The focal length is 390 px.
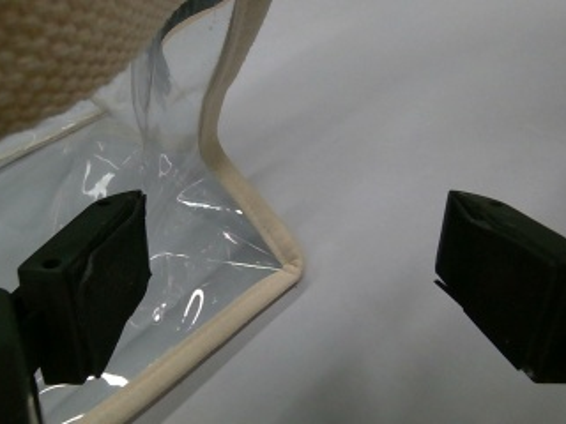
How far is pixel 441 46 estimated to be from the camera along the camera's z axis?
30.1cm

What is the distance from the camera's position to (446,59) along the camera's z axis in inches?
11.19

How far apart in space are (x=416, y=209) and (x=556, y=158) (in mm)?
77

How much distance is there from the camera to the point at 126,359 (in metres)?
0.15

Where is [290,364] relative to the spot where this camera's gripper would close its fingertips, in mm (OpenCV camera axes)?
(-2, 54, 30)

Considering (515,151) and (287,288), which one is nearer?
(287,288)

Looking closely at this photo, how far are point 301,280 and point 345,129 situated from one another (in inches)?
4.49

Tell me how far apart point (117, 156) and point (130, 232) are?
0.660ft

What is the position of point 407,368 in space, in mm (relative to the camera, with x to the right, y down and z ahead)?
(43, 54, 135)

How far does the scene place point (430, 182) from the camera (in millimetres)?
197

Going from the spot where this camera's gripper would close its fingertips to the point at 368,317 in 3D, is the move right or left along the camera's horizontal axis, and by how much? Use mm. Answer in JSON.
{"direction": "right", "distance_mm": 28}

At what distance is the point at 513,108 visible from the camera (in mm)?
229

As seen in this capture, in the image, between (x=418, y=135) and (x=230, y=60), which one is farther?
(x=418, y=135)

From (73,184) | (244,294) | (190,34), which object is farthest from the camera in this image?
(190,34)

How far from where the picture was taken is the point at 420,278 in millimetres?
159

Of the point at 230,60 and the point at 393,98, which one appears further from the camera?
the point at 393,98

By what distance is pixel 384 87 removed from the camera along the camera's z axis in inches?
10.65

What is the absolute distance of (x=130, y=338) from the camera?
0.16m

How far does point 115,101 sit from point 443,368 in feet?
1.04

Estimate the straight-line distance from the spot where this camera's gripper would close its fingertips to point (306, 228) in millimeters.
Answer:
77

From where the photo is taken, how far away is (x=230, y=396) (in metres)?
0.14

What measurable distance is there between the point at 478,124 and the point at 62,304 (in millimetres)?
229

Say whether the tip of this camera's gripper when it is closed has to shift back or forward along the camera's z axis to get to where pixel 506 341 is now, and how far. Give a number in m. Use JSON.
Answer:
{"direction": "back", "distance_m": 0.031}

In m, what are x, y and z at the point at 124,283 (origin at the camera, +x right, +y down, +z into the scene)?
(-0.035, 0.016, 0.083)

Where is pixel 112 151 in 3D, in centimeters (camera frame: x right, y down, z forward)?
(-12.2, -4.4, 27.0)

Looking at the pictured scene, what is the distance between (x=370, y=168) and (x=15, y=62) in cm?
18.8

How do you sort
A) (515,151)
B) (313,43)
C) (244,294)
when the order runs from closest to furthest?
(244,294) < (515,151) < (313,43)
